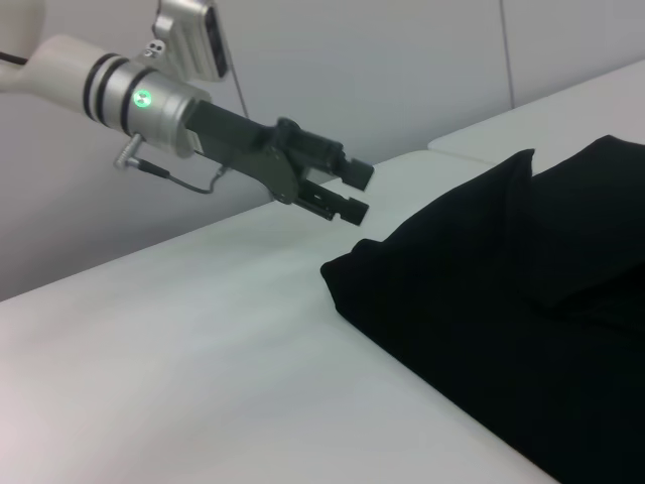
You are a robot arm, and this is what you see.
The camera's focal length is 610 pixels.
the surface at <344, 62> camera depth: 80.9 cm.
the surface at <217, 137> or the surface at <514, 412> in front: The surface at <514, 412>.
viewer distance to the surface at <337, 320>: 46.4 cm.
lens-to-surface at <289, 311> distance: 49.7 cm.
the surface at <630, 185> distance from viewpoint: 55.7 cm.
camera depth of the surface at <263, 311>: 50.8 cm.
